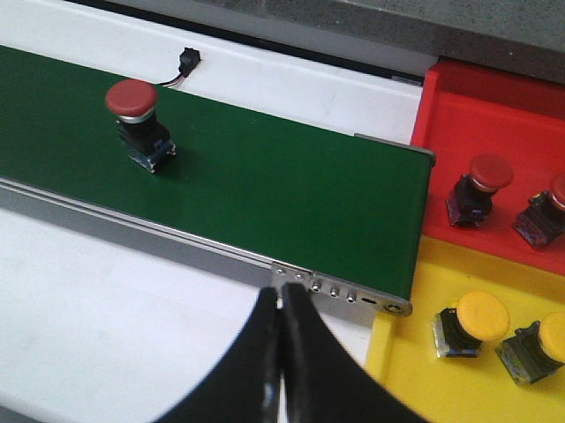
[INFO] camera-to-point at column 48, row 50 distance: 579 millimeters.
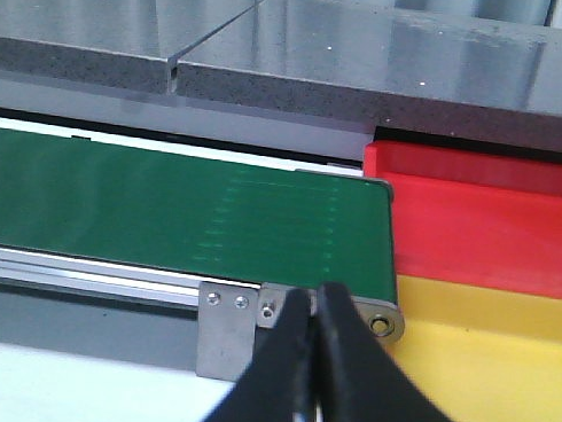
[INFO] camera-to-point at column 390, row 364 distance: 84 millimeters.
